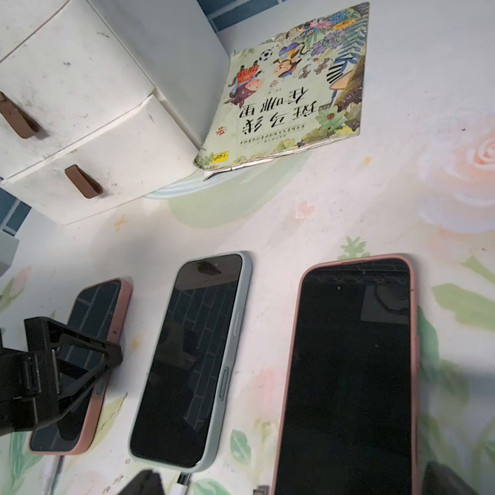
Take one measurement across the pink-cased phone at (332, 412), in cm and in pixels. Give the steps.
True span ≈ 7.3 cm
Edge pixels: (283, 412), (417, 412)
Apparent span = 417 − 283 = 134 px
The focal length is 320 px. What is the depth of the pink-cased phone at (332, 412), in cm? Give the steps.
Distance = focal length × true span / apparent span = 320 × 7.3 / 134 = 17.4 cm
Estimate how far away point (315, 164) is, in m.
0.283
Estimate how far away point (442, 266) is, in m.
0.194
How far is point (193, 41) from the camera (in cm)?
36.1
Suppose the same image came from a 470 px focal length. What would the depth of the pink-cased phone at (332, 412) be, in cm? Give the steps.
Distance = focal length × true span / apparent span = 470 × 7.3 / 134 = 25.6 cm
